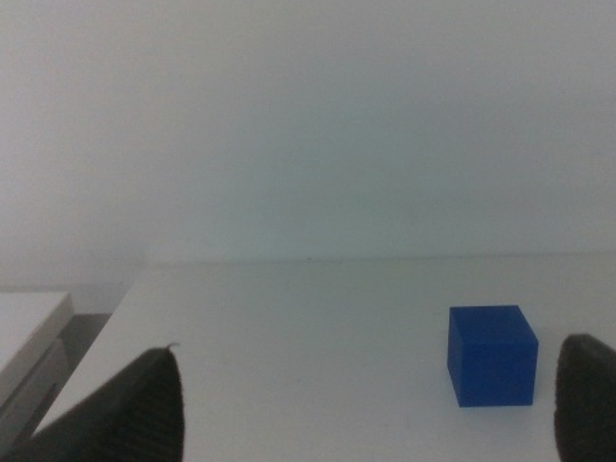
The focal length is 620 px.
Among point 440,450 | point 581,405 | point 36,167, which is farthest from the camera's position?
point 36,167

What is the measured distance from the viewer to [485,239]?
63.9 cm

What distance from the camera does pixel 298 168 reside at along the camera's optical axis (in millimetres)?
623

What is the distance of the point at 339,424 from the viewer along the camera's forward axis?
1.364 ft

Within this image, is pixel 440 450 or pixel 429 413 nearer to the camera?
pixel 440 450

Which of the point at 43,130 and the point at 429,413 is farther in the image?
the point at 43,130

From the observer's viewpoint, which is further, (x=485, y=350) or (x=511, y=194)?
(x=511, y=194)

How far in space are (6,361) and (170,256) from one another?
200 millimetres

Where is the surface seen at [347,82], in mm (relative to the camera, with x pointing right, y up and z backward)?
(38, 141, -588)

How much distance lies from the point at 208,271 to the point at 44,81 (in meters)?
0.238

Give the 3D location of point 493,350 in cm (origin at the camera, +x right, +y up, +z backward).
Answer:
(12.3, -7.9, -40.3)

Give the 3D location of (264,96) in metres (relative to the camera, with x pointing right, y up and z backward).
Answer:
(-0.042, 0.129, -0.598)

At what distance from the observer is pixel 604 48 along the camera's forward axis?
562 mm

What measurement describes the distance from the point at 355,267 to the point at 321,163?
11.3 cm

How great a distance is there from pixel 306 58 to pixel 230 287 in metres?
0.232

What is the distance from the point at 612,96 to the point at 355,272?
0.301 m

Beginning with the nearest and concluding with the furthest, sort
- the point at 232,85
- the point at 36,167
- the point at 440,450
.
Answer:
1. the point at 440,450
2. the point at 232,85
3. the point at 36,167

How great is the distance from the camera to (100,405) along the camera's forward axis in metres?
0.096

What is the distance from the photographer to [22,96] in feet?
2.005

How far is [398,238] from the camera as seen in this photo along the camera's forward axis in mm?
644

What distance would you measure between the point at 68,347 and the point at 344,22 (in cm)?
40.4

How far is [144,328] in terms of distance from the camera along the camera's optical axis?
0.546 metres

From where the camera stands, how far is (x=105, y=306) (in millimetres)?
694
